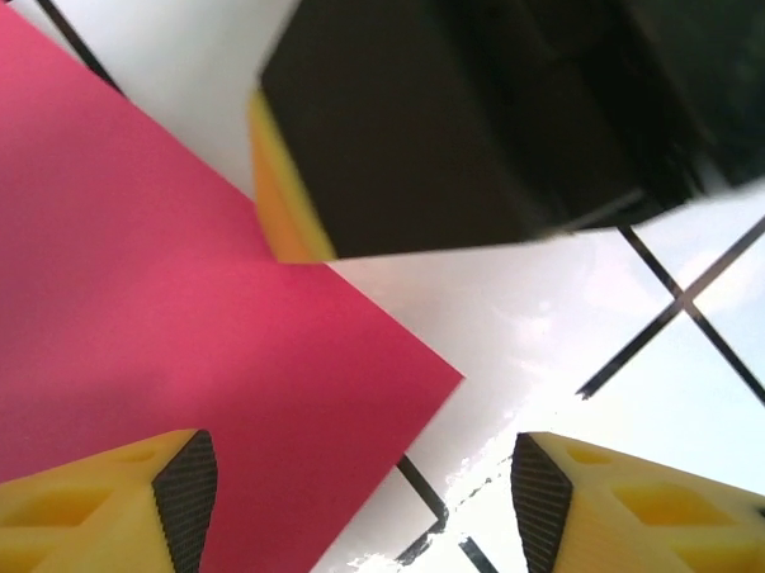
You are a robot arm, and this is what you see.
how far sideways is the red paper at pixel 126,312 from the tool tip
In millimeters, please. 61 millimeters left, more or less.
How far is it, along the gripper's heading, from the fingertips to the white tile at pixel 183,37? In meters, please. Around 0.100 meters to go.
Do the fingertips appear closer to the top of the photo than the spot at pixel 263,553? Yes.
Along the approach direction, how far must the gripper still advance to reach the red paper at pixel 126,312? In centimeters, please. Looks like 4.1 centimeters.
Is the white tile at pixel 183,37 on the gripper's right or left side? That's left.
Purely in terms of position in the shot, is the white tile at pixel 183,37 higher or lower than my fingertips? The white tile at pixel 183,37 is higher in the shot.
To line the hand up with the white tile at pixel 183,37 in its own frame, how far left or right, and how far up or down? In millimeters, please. Move the gripper 55 millimeters left and 69 millimeters up.
